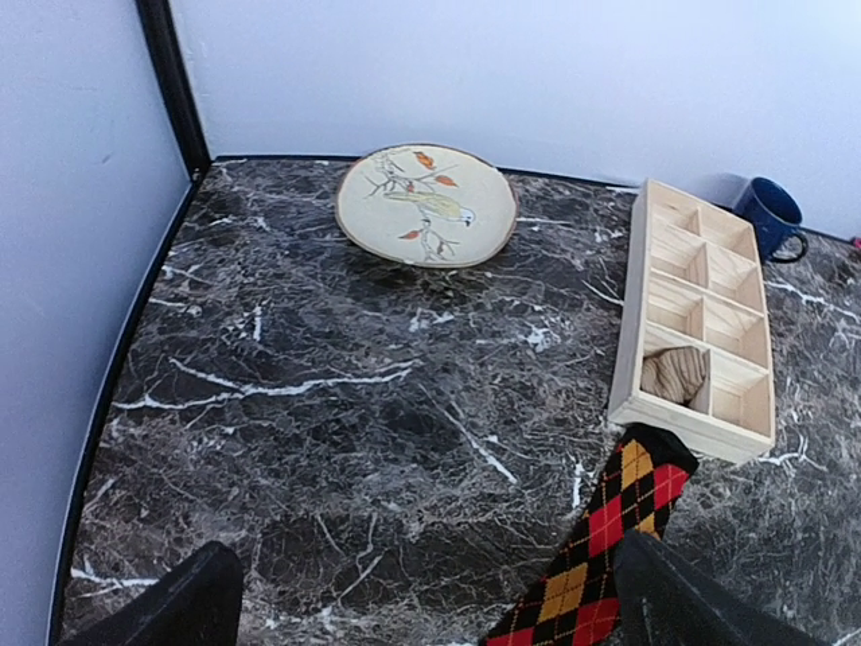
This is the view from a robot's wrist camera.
Relative to the tan sock near (673, 376), does the gripper go toward or away from it when sliding slightly right in the camera's view?
Toward.
Which of the image's two halves, left or right, should you print if you want the part of the wooden tray near (700, 325) out of the print?
Left.
Would a sideways shift to the camera's right take the gripper toward or away from the tan sock near (673, 376)?
Toward.
